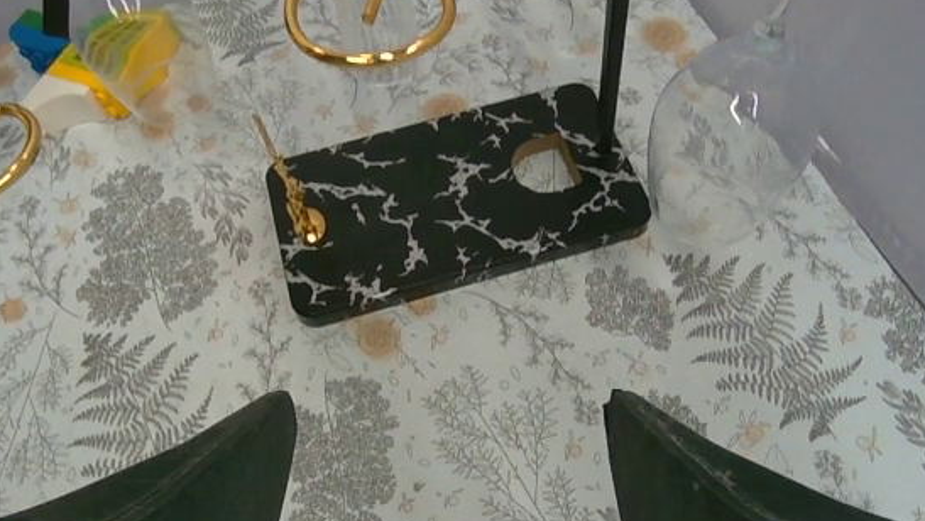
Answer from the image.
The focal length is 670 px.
Please say if the floral cloth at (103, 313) is on the left or right of the tool.
(A) left
(B) right
A
Tool tip moves 10 cm along its heading. Still short of the floral cloth afterwards?
(A) Yes
(B) No
A
